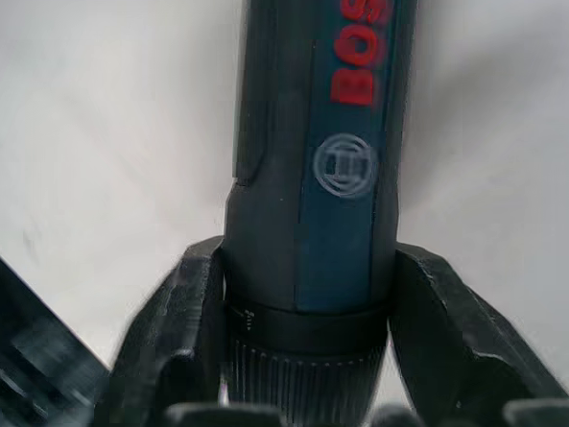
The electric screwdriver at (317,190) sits 6.8 cm from the camera.
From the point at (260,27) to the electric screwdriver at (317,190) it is 3.1 cm.
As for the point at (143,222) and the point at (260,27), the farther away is the point at (143,222).
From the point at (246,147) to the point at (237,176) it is 0.7 cm.
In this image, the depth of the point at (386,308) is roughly 8.2 cm.
